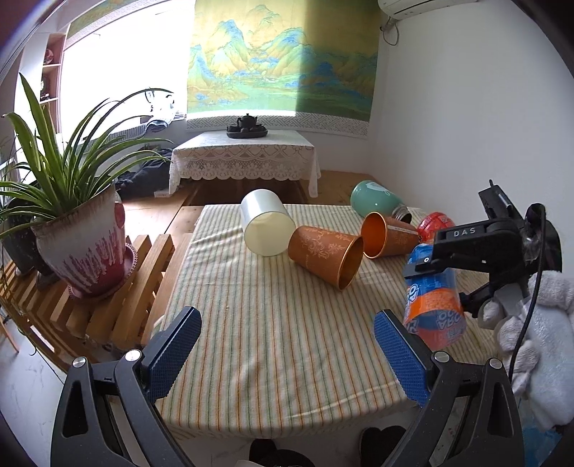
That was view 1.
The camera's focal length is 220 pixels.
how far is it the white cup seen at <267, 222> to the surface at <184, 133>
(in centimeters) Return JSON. {"answer_cm": 160.5}
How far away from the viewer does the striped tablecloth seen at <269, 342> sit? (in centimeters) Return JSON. {"answer_cm": 21.3}
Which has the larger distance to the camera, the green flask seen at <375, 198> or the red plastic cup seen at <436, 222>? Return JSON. {"answer": "green flask"}
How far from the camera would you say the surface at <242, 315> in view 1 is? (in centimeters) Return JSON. {"answer_cm": 23.8}
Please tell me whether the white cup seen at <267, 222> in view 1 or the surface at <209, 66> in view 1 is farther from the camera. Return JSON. {"answer": "surface at <209, 66> in view 1"}
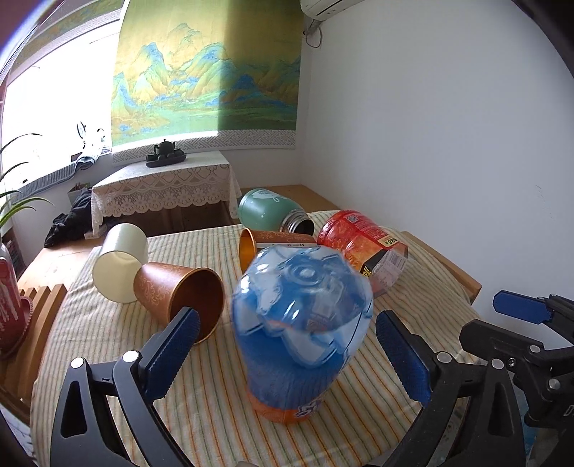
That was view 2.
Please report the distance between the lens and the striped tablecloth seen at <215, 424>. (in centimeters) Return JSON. {"answer_cm": 12.0}
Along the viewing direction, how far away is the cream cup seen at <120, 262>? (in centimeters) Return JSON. {"answer_cm": 19.9}
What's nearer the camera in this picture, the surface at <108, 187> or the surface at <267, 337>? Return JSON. {"answer": "surface at <267, 337>"}
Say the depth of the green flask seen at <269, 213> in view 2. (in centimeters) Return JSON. {"answer_cm": 32.0}
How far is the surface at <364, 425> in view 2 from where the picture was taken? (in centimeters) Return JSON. {"answer_cm": 12.3}
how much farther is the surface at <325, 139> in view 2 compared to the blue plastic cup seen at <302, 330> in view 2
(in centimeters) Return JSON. {"answer_cm": 133.8}
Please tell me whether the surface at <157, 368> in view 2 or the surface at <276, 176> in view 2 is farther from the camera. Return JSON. {"answer": "surface at <276, 176> in view 2"}
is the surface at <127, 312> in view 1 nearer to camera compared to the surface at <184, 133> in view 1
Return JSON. {"answer": true}
